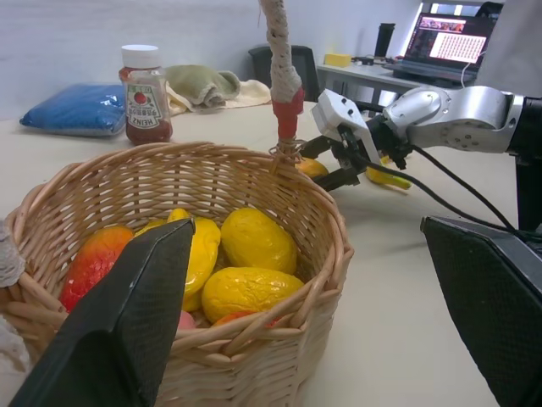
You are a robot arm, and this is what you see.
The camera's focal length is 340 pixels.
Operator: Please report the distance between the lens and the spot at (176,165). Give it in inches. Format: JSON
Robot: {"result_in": 11.2}
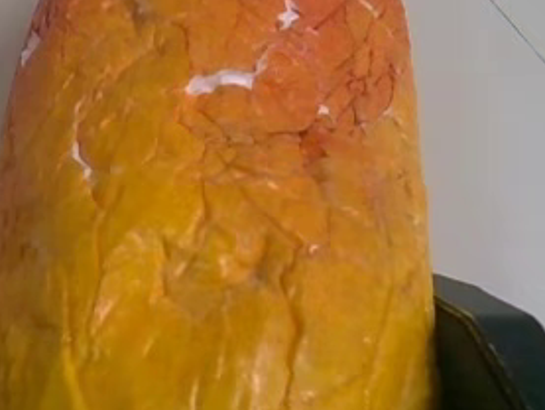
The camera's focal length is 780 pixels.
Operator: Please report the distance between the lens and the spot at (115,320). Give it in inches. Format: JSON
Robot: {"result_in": 2.4}
